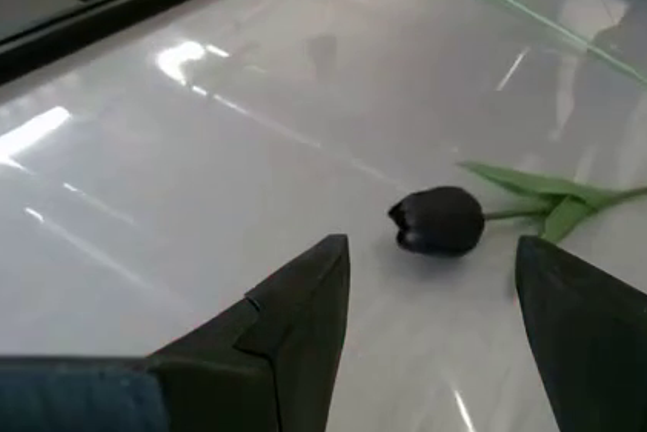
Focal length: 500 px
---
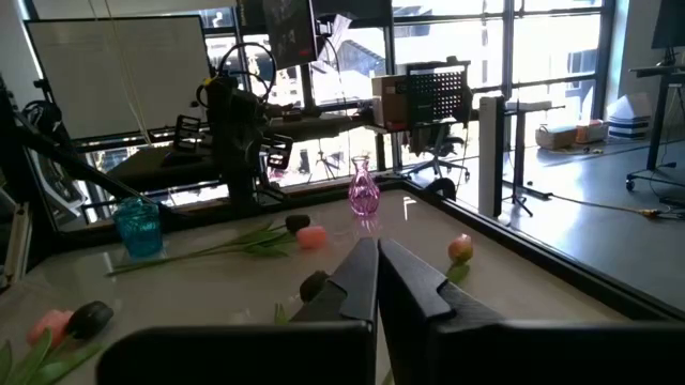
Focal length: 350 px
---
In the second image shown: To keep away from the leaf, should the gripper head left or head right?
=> Right
